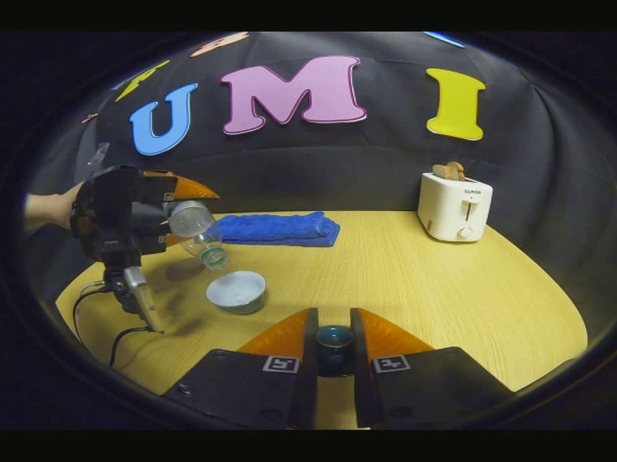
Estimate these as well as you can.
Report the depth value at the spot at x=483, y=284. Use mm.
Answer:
209
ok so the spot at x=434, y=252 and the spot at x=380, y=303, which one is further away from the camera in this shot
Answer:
spot at x=434, y=252
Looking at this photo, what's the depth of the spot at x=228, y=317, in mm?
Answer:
227
